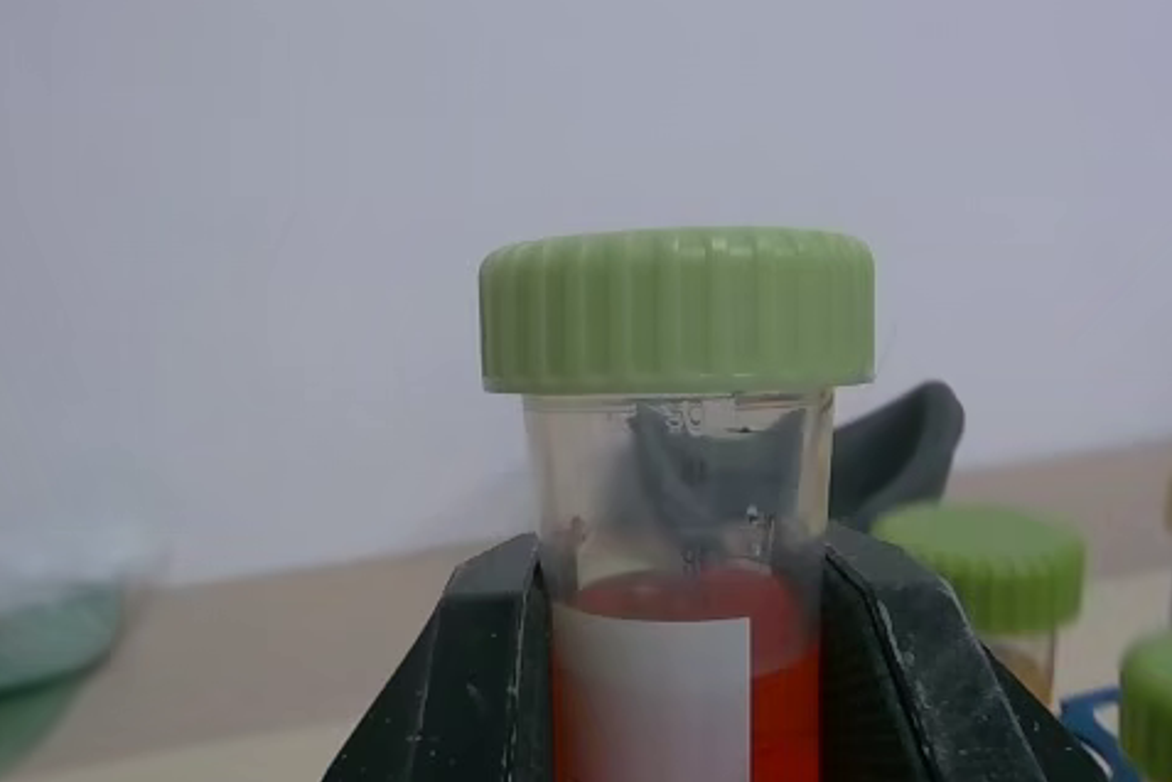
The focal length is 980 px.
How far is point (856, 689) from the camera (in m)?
0.07
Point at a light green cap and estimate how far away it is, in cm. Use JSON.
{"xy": [733, 311], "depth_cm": 7.0}
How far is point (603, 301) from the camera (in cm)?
7.0
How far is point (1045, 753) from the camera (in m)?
0.06
